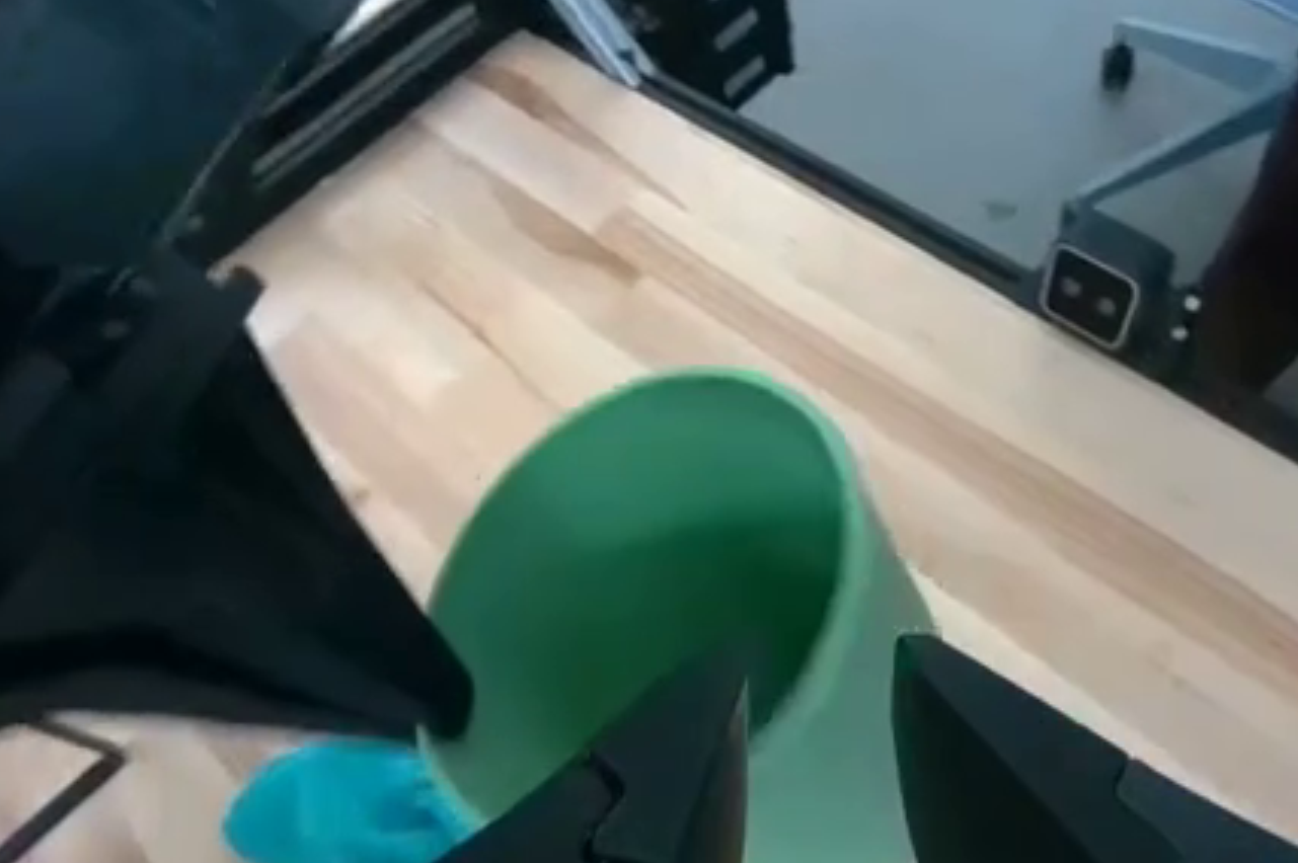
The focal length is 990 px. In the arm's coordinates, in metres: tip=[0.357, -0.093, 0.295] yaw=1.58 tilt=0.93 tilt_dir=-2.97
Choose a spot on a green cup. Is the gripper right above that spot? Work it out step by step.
Green cup: at (673, 536)
Going straight down, the gripper lands at: (863, 785)
Error right in the picture: about -0.037 m
Error up in the picture: about 0.061 m
Picture right, in the arm's axes = (cos(yaw), sin(yaw)) = (cos(1.58), sin(1.58)) = (-0.009, 1.000)
Picture up, in the arm's axes = (-sin(yaw), cos(yaw)) = (-1.000, -0.009)
Move = error right * picture right + error up * picture up = -0.037 * (-0.009, 1.000) + 0.061 * (-1.000, -0.009) = (-0.061, -0.038) m
New position = tip + move = (0.357, -0.093) + (-0.061, -0.038) = (0.296, -0.131) m
Distance to move = sqrt((-0.061)^2 + (-0.038)^2) = 0.072 m
Lined up (within 0.02 m)? 0.072 >= 0.02, so no
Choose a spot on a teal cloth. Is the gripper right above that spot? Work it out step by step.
Teal cloth: at (341, 812)
Going straight down, the gripper lands at: (863, 785)
Error right in the picture: about -0.212 m
Error up in the picture: about 0.056 m, ignoring height (the point only appears below the landing spot because of the viewpoint)
Picture right, in the arm's axes = (cos(yaw), sin(yaw)) = (cos(1.58), sin(1.58)) = (-0.009, 1.000)
Picture up, in the arm's axes = (-sin(yaw), cos(yaw)) = (-1.000, -0.009)
Move = error right * picture right + error up * picture up = -0.212 * (-0.009, 1.000) + 0.056 * (-1.000, -0.009) = (-0.054, -0.213) m
New position = tip + move = (0.357, -0.093) + (-0.054, -0.213) = (0.303, -0.306) m
Distance to move = sqrt((-0.054)^2 + (-0.213)^2) = 0.220 m
Lined up (within 0.02 m)? 0.220 >= 0.02, so no
